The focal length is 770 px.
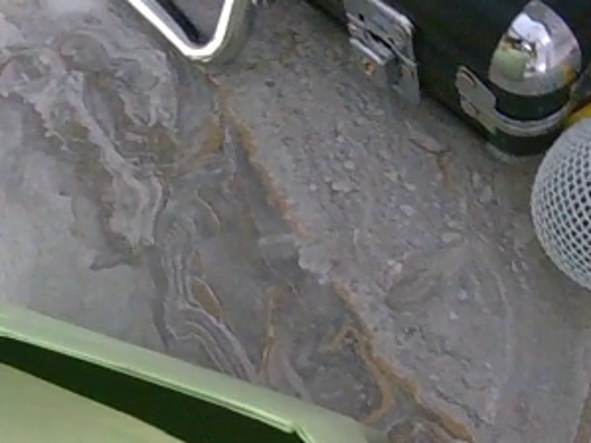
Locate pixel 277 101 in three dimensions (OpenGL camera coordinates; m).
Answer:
(-0.006, 0.039, -0.265)

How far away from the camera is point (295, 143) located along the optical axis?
25.8 cm

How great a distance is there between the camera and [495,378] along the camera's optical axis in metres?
0.217

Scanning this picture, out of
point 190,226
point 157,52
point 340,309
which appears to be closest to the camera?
point 340,309

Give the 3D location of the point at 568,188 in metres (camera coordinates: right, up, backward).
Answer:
(0.066, 0.008, -0.188)

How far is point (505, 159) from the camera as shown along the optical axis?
23.8 cm

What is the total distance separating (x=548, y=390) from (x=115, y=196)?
15.3 cm

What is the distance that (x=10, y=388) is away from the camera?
13.0 centimetres

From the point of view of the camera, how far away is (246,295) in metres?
0.243

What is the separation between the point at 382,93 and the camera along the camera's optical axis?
0.257m

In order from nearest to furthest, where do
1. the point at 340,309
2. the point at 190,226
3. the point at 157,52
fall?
the point at 340,309 < the point at 190,226 < the point at 157,52

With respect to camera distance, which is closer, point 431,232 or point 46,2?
point 431,232

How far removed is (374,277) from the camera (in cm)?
23.6

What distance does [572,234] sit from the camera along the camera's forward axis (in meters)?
0.189

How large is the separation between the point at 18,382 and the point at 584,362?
0.154 metres

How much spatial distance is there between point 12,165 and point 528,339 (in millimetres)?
187

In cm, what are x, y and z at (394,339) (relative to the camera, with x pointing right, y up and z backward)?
(2.9, -3.5, -22.8)

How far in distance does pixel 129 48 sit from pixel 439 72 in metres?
0.125

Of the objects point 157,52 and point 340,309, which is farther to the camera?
point 157,52

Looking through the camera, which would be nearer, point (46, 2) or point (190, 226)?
point (190, 226)

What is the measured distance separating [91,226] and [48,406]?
143mm

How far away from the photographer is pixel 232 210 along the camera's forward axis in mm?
255

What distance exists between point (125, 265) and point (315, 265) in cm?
6.4
